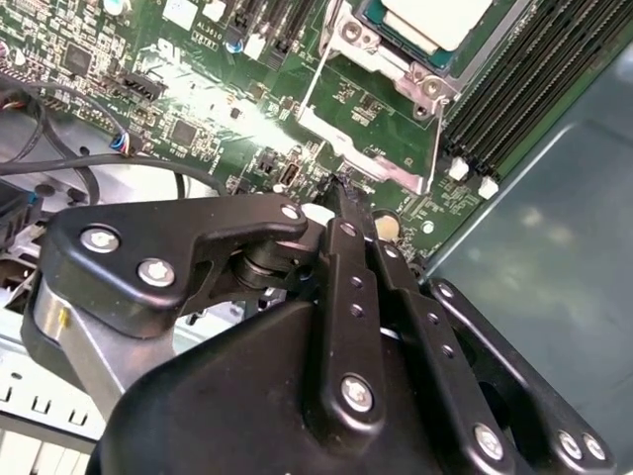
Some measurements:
### The spot at pixel (247,177) — depth? I need it in centimeters.
around 22.2 cm

### The spot at pixel (167,285) — depth? I need it in centimeters.
around 7.2 cm

### The spot at pixel (564,207) — depth? I need it in centimeters.
around 17.6 cm

### The spot at pixel (43,53) — depth? I need it in centimeters.
around 18.9 cm

